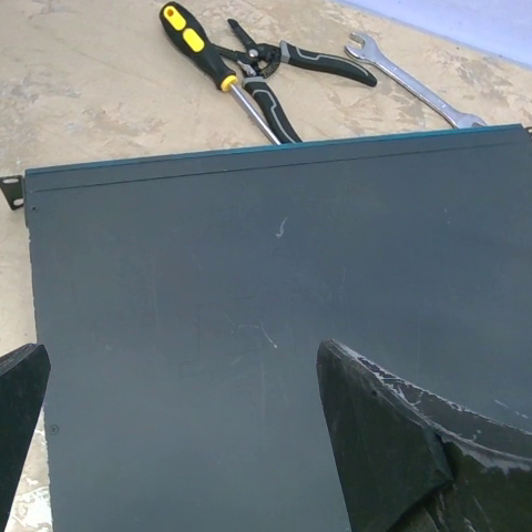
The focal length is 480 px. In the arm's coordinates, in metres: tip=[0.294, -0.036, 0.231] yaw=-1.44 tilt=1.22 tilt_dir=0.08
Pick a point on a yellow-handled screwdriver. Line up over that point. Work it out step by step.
Yellow-handled screwdriver: at (185, 32)
Going straight down, the gripper lands at: (158, 409)
Error right in the image ≈ 0.011 m
Error up in the image ≈ 0.341 m
Image right, in the arm's axes = (cos(yaw), sin(yaw)) = (cos(-1.44), sin(-1.44)) = (0.130, -0.991)
Image up, in the arm's axes = (-sin(yaw), cos(yaw)) = (0.991, 0.130)
Move = error right * image right + error up * image up = 0.011 * (0.130, -0.991) + 0.341 * (0.991, 0.130) = (0.339, 0.033) m
Goal = tip + move = (0.294, -0.036) + (0.339, 0.033) = (0.633, -0.003) m
Distance to move = sqrt(0.339^2 + 0.033^2) = 0.341 m
Lined up already (within 0.02 m)? 0.341 >= 0.02, so no
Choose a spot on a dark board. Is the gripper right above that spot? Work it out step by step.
Dark board: at (388, 244)
Going straight down, the gripper lands at: (158, 409)
Error right in the image ≈ 0.174 m
Error up in the image ≈ 0.128 m
Image right, in the arm's axes = (cos(yaw), sin(yaw)) = (cos(-1.44), sin(-1.44)) = (0.130, -0.991)
Image up, in the arm's axes = (-sin(yaw), cos(yaw)) = (0.991, 0.130)
Move = error right * image right + error up * image up = 0.174 * (0.130, -0.991) + 0.128 * (0.991, 0.130) = (0.149, -0.156) m
Goal = tip + move = (0.294, -0.036) + (0.149, -0.156) = (0.443, -0.192) m
Distance to move = sqrt(0.149^2 + (-0.156)^2) = 0.216 m
Lined up (within 0.02 m)? 0.216 >= 0.02, so no
